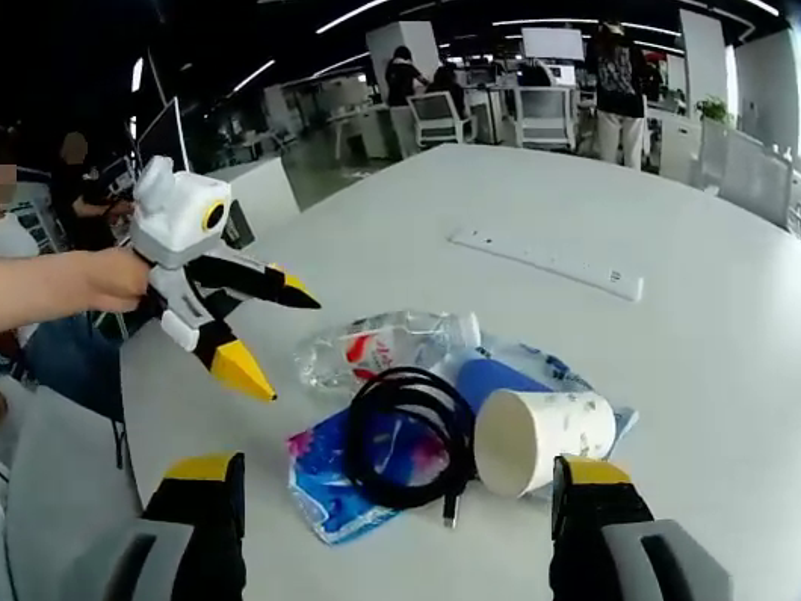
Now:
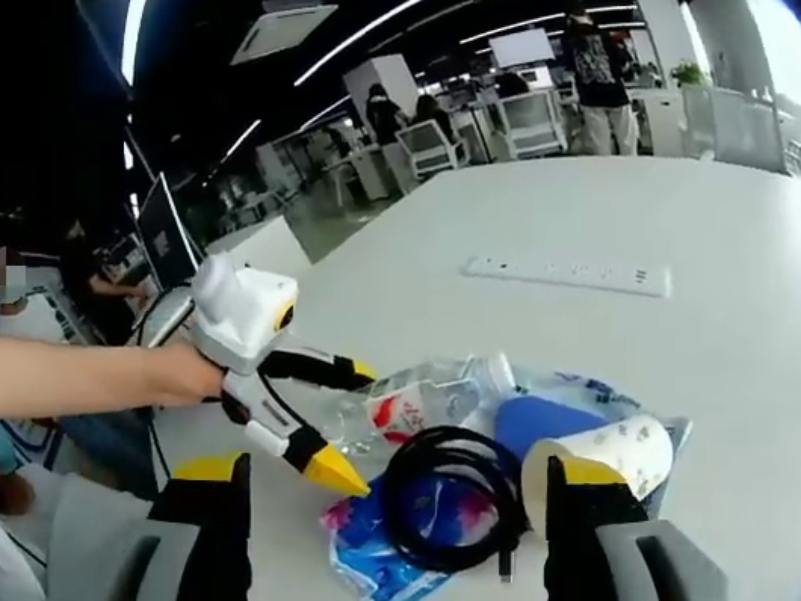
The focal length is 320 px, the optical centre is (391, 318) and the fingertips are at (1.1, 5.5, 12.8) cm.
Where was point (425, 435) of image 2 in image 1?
[392, 375]
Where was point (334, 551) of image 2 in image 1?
[293, 476]
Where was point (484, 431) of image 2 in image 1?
[447, 380]
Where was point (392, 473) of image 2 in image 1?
[355, 407]
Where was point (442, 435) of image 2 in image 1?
[407, 378]
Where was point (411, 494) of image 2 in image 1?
[372, 430]
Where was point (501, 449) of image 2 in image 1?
[459, 399]
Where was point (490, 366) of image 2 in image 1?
[462, 324]
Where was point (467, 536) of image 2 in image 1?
[418, 477]
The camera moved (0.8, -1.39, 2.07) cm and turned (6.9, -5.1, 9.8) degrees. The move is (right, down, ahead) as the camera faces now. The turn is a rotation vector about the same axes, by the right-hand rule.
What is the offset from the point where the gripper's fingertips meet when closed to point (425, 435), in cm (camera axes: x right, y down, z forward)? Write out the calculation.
Match in image 1: (392, 375)
Lens distortion: too large to triangulate
Depth ≈ 22.0 cm
Right of the camera ≈ 2.5 cm
Down from the camera ≈ 8.5 cm
From the fingertips = (right, down, depth) - fingertips = (2.5, 8.5, 22.0) - (1.1, 5.5, 12.8) = (1.4, 3.0, 9.2) cm
Is that point where the fingertips would close? no
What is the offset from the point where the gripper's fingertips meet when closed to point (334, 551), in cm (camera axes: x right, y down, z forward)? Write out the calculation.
Match in image 1: (293, 476)
Lens distortion: too large to triangulate
Depth ≈ 17.9 cm
Right of the camera ≈ -4.0 cm
Down from the camera ≈ 16.5 cm
From the fingertips = (right, down, depth) - fingertips = (-4.0, 16.5, 17.9) - (1.1, 5.5, 12.8) = (-5.1, 11.0, 5.1) cm
Is that point where the fingertips would close? no
